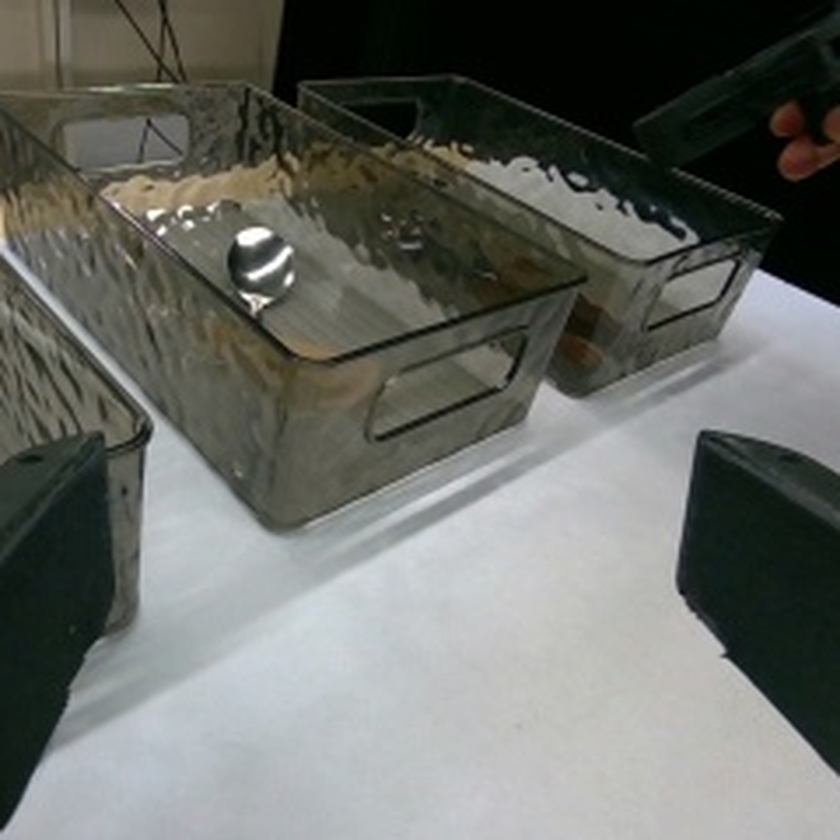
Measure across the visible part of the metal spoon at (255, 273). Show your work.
Real size ~ 3.1 cm
Edge pixels: (232, 273), (292, 273)
Size in pixels = 292 - 232 = 60 px
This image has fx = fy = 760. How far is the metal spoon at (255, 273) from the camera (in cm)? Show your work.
Depth = focal length * real size / size in pixels = 760 * 3.1 / 60 = 39.3 cm
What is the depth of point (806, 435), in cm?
38.9
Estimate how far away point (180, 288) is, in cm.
27.1
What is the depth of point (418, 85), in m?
0.54
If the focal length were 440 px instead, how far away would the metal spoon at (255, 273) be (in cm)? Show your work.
Depth = focal length * real size / size in pixels = 440 * 3.1 / 60 = 22.7 cm
